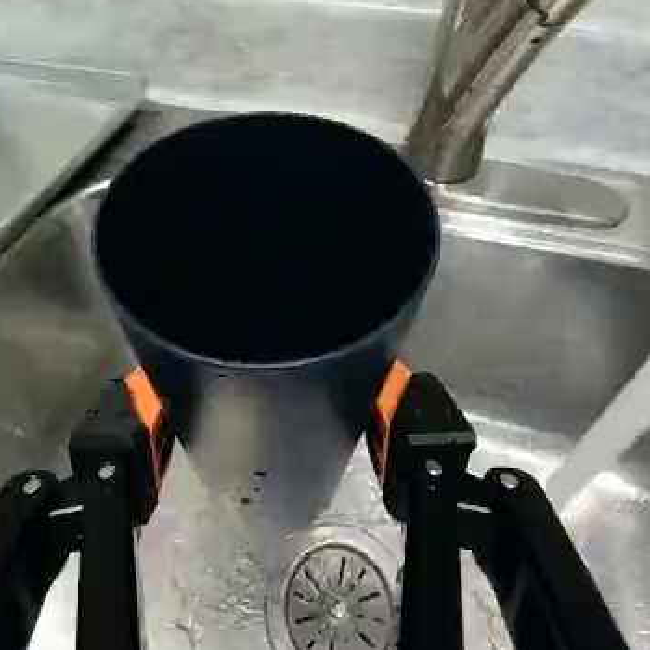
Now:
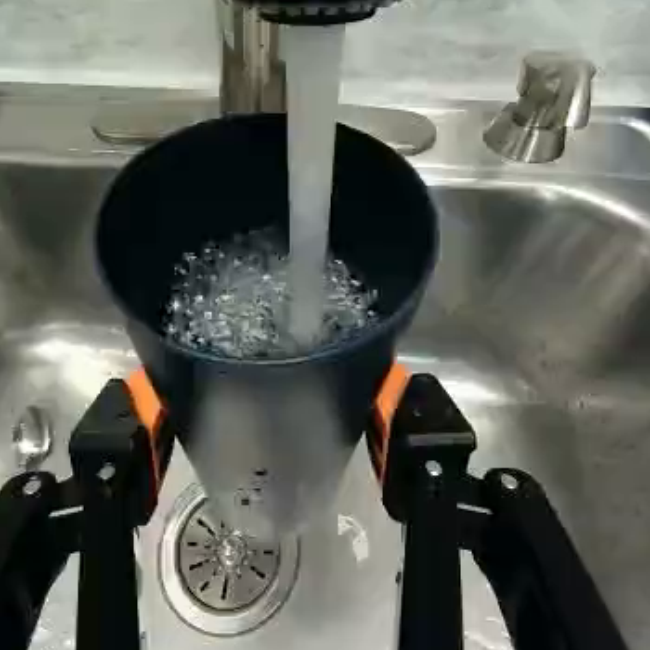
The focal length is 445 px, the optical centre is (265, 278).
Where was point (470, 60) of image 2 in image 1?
out of view
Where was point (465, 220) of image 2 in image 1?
[649, 303]
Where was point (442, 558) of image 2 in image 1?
on the gripper
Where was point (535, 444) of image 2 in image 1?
out of view
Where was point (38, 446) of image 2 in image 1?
hidden
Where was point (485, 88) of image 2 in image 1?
out of view
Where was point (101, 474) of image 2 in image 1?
on the gripper
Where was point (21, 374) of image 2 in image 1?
hidden
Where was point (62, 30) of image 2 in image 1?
[233, 61]
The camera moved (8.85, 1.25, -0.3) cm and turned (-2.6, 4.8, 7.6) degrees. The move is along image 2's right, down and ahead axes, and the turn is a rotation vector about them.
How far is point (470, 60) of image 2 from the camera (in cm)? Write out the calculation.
Same point in image 1: out of view, so can't triangulate
Depth ≈ 35.9 cm
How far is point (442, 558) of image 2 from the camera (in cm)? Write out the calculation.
Same point in image 1: it moves with the camera, so can't triangulate
Depth ≈ 10.0 cm
